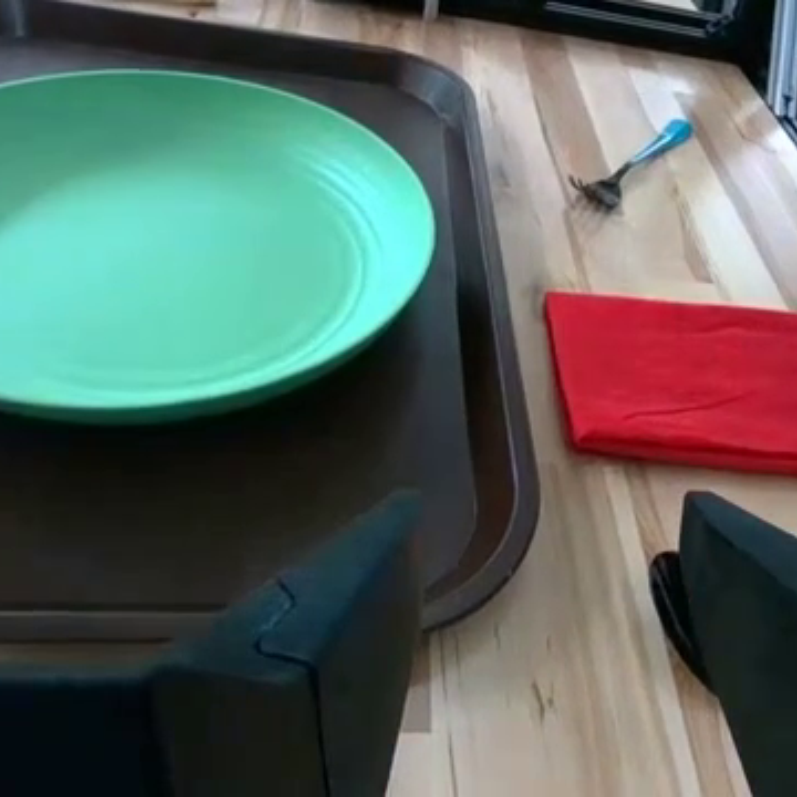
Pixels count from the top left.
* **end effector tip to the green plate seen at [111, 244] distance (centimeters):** 33.1
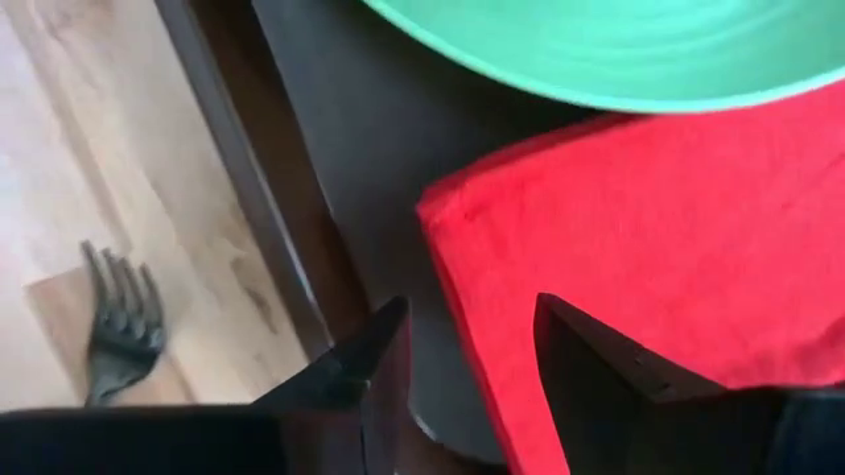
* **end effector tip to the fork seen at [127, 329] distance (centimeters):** 14.1
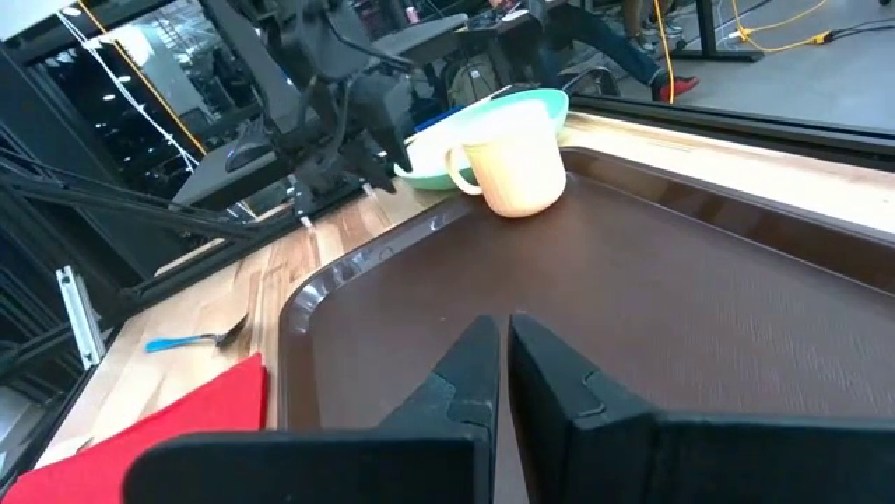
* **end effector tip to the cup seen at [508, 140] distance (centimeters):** 32.1
